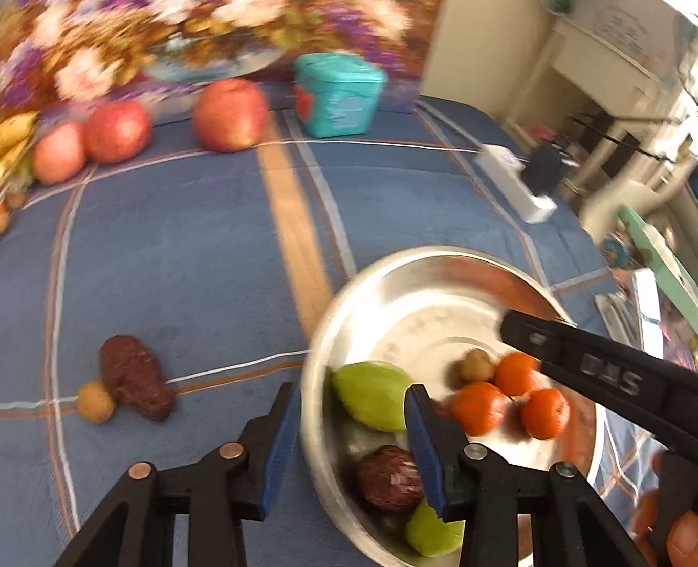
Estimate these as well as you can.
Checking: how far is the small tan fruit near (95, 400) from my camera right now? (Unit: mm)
128
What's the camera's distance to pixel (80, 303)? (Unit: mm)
169
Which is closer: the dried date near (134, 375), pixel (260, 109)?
dried date near (134, 375)
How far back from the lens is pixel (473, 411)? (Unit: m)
0.165
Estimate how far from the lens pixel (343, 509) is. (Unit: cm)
12.0
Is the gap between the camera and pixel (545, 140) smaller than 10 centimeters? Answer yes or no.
No
